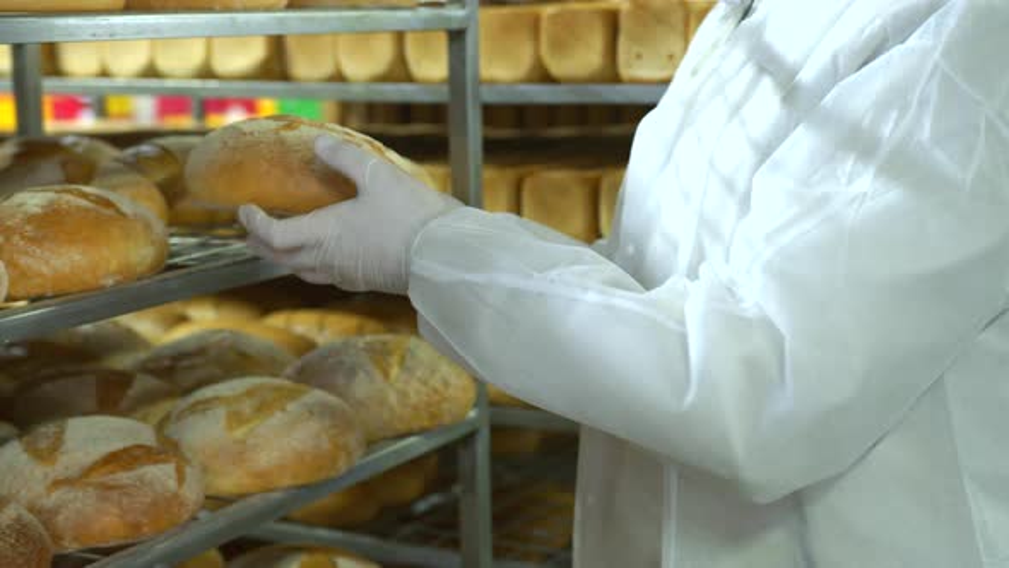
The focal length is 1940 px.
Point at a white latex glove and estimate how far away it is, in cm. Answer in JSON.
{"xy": [353, 224], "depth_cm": 166.6}
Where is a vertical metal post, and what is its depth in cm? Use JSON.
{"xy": [28, 88], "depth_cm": 242.3}
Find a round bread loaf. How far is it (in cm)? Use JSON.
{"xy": [276, 166], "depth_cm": 187.1}
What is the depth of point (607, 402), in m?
1.511
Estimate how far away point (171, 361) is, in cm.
217.9
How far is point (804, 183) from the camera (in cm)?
149.4
